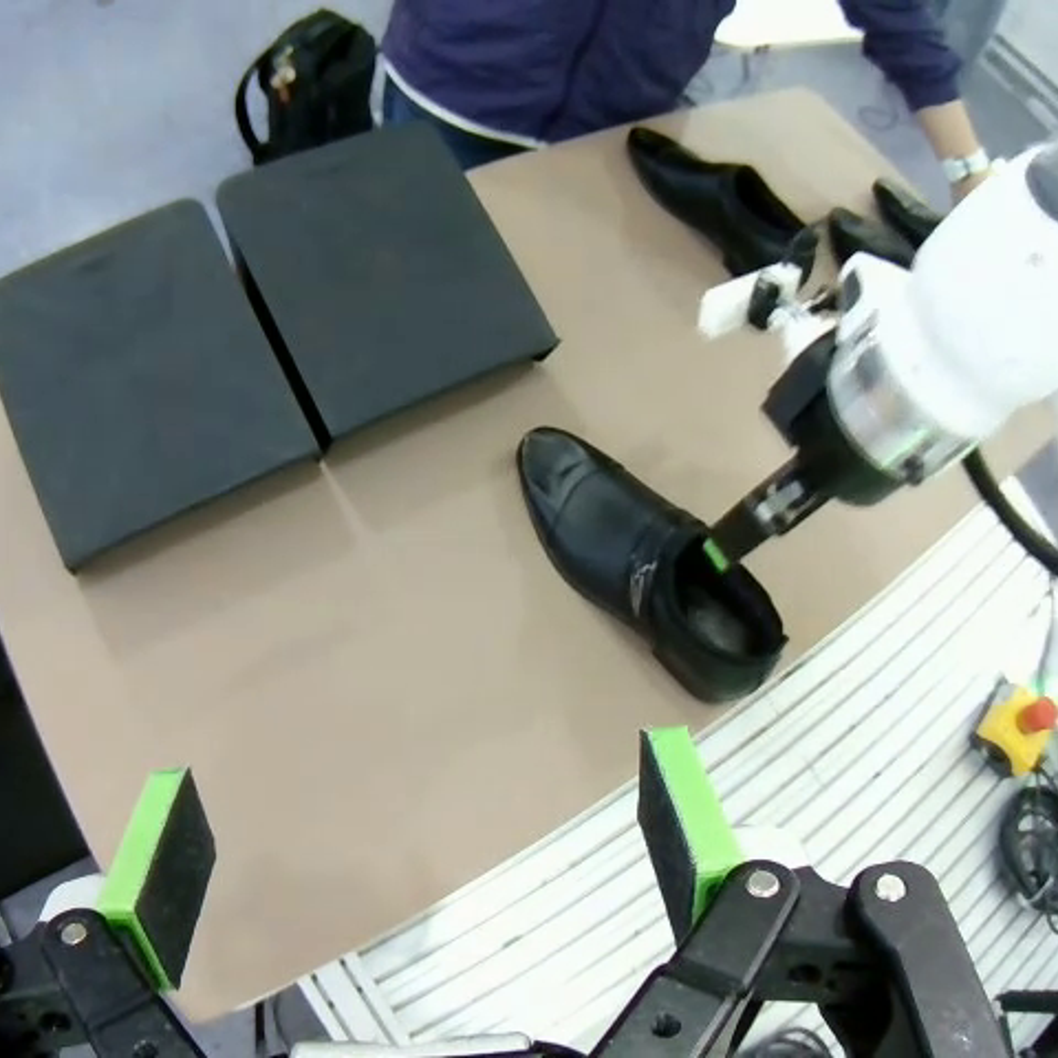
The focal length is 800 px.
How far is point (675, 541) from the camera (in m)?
0.557
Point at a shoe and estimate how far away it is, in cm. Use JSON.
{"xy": [627, 541], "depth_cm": 58.7}
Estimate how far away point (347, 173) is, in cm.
64.4
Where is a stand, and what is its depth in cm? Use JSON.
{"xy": [263, 331], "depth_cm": 63.7}
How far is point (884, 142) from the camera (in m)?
2.338
